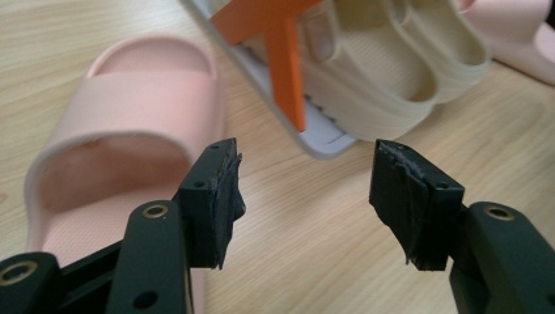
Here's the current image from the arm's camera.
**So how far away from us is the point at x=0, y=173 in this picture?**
About 183 millimeters

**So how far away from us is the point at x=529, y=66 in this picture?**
About 382 millimeters

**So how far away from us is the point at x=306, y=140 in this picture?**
About 241 millimeters

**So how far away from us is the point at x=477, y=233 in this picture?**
About 63 millimeters

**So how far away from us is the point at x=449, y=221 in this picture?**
About 74 millimeters

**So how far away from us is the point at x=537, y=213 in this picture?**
About 285 millimeters

